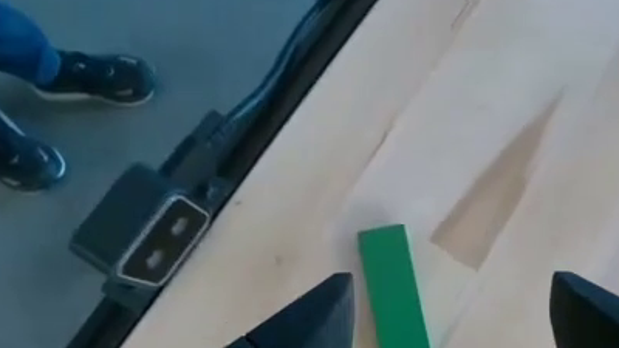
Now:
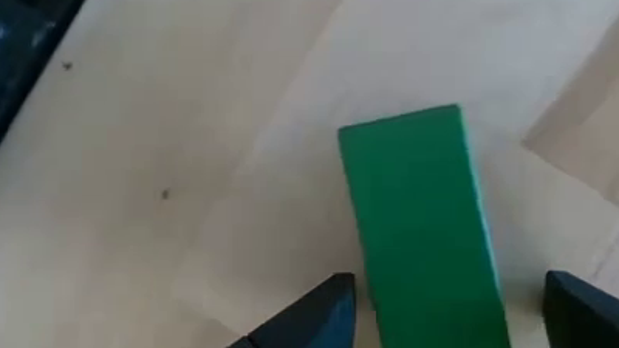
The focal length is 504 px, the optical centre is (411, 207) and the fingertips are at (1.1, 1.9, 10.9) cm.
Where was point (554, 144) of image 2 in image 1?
[442, 239]
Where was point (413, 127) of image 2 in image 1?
[387, 232]
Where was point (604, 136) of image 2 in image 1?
[461, 237]
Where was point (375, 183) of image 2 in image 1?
[373, 255]
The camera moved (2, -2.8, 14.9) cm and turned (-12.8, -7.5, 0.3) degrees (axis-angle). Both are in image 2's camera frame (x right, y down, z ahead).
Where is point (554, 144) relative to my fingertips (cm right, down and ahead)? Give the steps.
Match in image 1: (442, 239)
Lens distortion: small
Corrected for the turn = (442, 239) rotated by (12.8, 7.5, -0.3) degrees = (510, 125)
Shift in x = 510 - 554 = -44 px
Pixels from centre = 510 - 411 = 99 px
Depth = (focal length * move right - pixels from centre * move ahead) / shift = (504 * 2 - 99 * 14.9) / (-44) = (1008 - 1475.1) / (-44) = -467.1 / (-44) = 10.6 cm
Right of the camera = (x - centre x) * depth / focal length = (554 - 411) * 10.6 / 504 = 3.0 cm
Down from the camera = (y - centre y) * depth / focal length = (144 - 207) * 10.6 / 504 = -1.3 cm
From the fingertips = (right, down, depth) - fingertips = (3.0, -1.3, 10.6) - (1.1, 1.9, 10.9) = (1.9, -3.2, -0.3) cm
Between the fingers? no
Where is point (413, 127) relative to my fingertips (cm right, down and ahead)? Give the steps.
Match in image 1: (387, 232)
Lens distortion: small
Corrected for the turn = (387, 232) rotated by (12.8, 7.5, -0.3) degrees = (453, 118)
Shift in x = 453 - 413 = 40 px
Pixels from centre = 453 - 411 = 42 px
Depth = (focal length * move right - pixels from centre * move ahead) / shift = (504 * 2 - 42 * 14.9) / 40 = (1008 - 625.8) / 40 = 382.2 / 40 = 9.6 cm
Right of the camera = (x - centre x) * depth / focal length = (413 - 411) * 9.6 / 504 = 0.0 cm
Down from the camera = (y - centre y) * depth / focal length = (127 - 207) * 9.6 / 504 = -1.5 cm
From the fingertips = (right, down, depth) - fingertips = (0.0, -1.5, 9.6) - (1.1, 1.9, 10.9) = (-1.1, -3.4, -1.3) cm
Between the fingers? no
